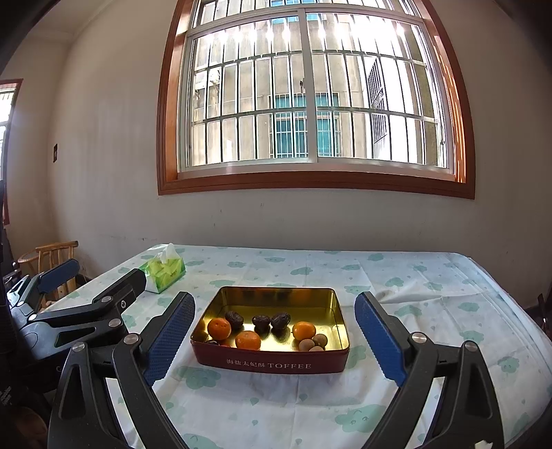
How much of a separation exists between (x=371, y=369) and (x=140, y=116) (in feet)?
4.589

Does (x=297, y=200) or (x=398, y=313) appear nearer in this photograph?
(x=398, y=313)

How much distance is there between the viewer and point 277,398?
0.727 feet

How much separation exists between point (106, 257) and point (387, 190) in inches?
71.69

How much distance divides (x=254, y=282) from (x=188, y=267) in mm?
242

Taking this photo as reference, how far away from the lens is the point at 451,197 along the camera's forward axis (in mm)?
667

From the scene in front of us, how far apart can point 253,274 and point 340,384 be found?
0.404m

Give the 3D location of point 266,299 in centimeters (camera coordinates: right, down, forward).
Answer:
(-1.6, 13.5, 42.9)

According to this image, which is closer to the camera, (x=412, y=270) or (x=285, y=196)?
(x=412, y=270)

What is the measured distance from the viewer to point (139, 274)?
0.436ft

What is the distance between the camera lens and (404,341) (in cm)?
7.0

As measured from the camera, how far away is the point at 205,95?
0.997m

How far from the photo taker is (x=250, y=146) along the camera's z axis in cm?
104.0

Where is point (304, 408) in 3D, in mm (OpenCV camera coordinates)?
(38, 221, 202)

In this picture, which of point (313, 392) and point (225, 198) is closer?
point (313, 392)

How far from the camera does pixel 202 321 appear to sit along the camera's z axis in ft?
1.062

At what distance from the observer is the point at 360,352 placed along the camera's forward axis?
0.288 meters
